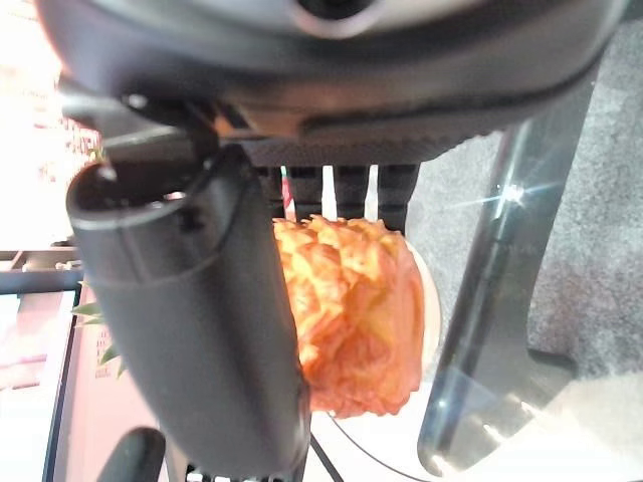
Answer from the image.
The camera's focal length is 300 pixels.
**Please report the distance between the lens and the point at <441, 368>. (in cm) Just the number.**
26.6

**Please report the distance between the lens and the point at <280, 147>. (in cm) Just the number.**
7.2

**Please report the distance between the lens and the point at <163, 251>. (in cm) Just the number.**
4.4

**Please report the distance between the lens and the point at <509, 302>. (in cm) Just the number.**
23.2

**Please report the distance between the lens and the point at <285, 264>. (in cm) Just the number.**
10.3

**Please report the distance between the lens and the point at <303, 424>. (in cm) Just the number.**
7.9

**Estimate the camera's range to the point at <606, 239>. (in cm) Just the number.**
19.1

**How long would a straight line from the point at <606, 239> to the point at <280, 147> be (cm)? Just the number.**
22.5

